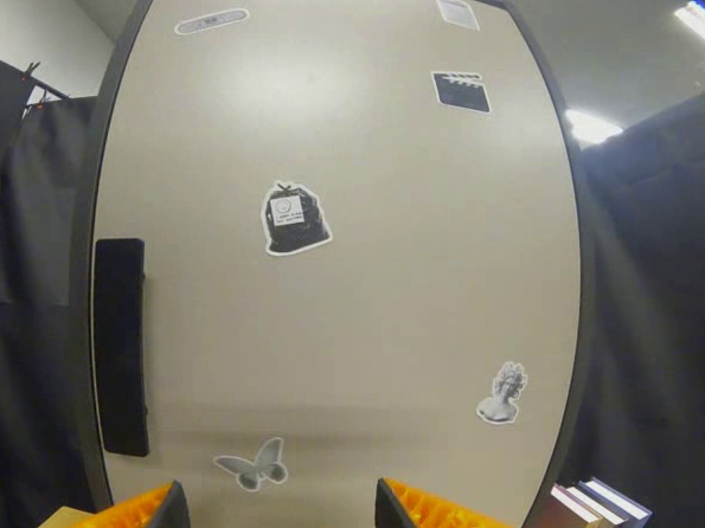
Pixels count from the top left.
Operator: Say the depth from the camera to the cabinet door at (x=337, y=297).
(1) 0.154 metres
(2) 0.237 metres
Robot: (2)
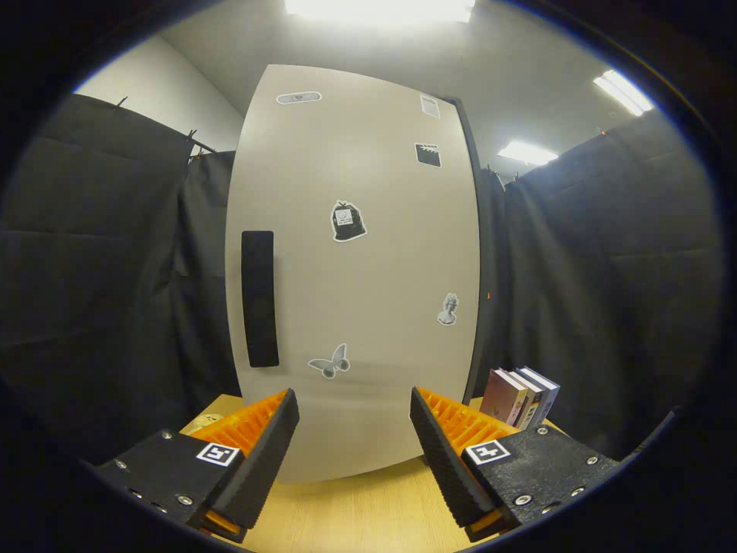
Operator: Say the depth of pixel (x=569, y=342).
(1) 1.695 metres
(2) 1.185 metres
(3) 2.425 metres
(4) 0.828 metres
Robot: (4)
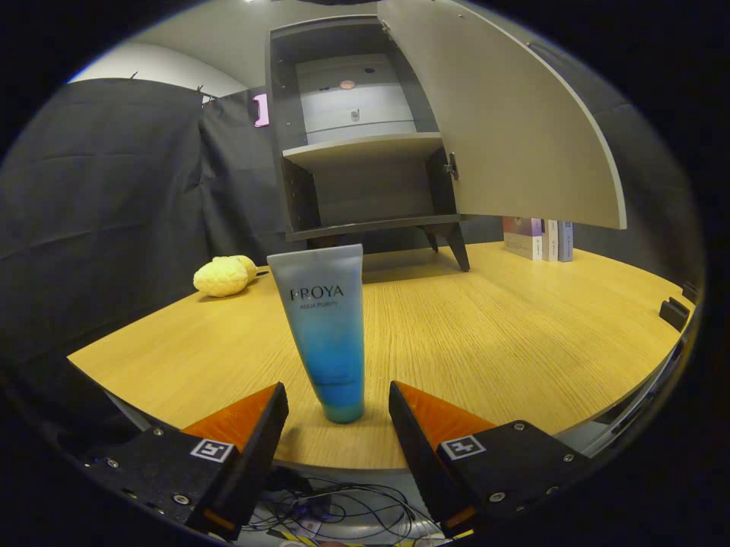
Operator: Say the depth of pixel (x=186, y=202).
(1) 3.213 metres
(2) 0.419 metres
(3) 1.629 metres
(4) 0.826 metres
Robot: (4)
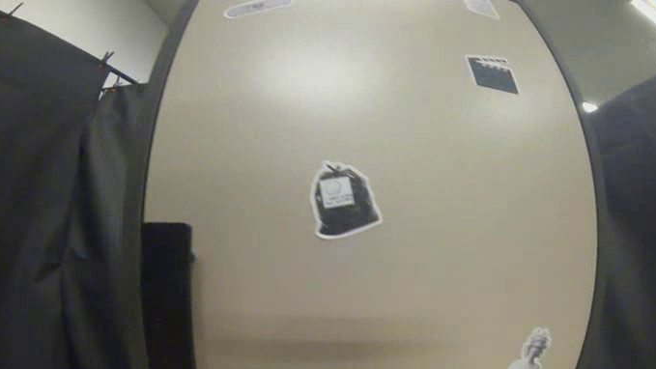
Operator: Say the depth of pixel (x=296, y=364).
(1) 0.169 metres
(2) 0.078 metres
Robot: (1)
